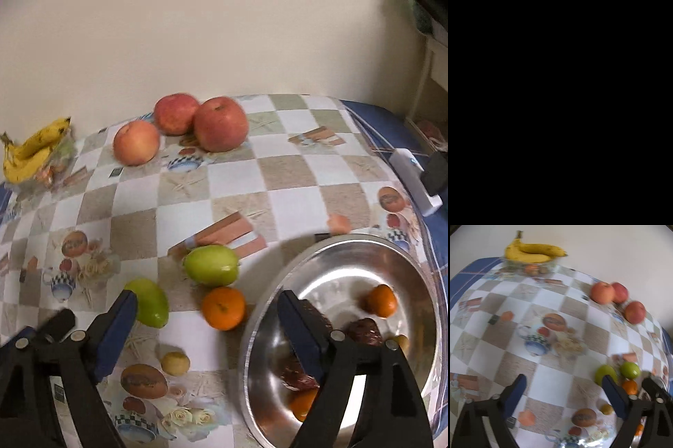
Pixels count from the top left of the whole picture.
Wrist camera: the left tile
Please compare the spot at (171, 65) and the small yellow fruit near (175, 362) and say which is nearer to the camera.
small yellow fruit near (175, 362)

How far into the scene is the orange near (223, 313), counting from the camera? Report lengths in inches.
6.5

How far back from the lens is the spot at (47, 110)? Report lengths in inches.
11.7

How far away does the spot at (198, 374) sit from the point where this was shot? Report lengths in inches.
6.5

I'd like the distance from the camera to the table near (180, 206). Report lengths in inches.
9.9

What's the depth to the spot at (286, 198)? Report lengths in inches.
9.5

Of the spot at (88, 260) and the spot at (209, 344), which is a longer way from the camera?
spot at (88, 260)

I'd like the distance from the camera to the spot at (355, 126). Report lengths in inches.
12.5

